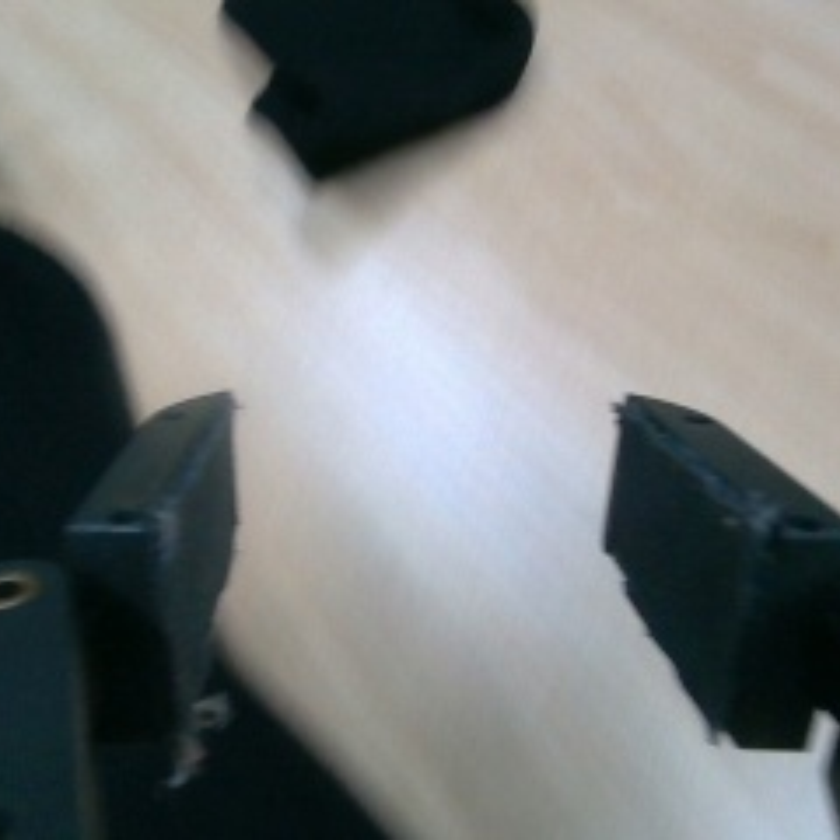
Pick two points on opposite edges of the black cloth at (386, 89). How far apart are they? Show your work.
Actual size ~ 8.7 cm
Endpoints: (264, 89), (512, 89)
Size in the image = 512 - 264 = 248 px
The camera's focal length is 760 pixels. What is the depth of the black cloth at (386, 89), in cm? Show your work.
Distance from the camera = focal length * actual size / size in the image = 760 * 8.7 / 248 = 26.7 cm
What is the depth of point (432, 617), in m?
0.182
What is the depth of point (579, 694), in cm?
17.4
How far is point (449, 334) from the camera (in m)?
0.224
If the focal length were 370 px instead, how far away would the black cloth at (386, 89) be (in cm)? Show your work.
Distance from the camera = focal length * actual size / size in the image = 370 * 8.7 / 248 = 13.0 cm
